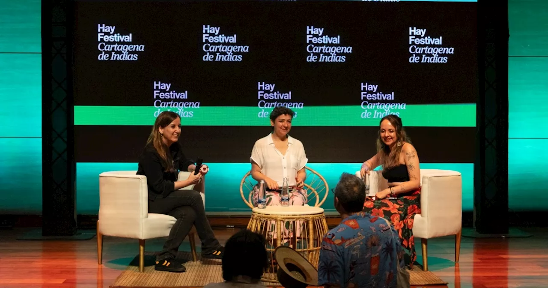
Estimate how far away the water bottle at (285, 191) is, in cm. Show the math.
Edge pixels: (284, 177), (284, 206)
Physical size ≈ 22.4 cm
Apparent size = 206 - 177 = 29 px
Focal length ≈ 650 px
Depth = focal length * physical size / apparent size = 650 * 22.4 / 29 = 502.1 cm
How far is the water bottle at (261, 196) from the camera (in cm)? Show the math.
Edge pixels: (262, 180), (261, 208)
Physical size ≈ 22.4 cm
Apparent size = sqrt((262 - 261)^2 + (208 - 180)^2) = 28 px
Depth = focal length * physical size / apparent size = 650 * 22.4 / 28 = 520.0 cm
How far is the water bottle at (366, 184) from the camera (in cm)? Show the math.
Edge pixels: (366, 173), (367, 196)
Physical size ≈ 19.6 cm
Apparent size = sqrt((367 - 366)^2 + (196 - 173)^2) = 23 px
Depth = focal length * physical size / apparent size = 650 * 19.6 / 23 = 553.9 cm
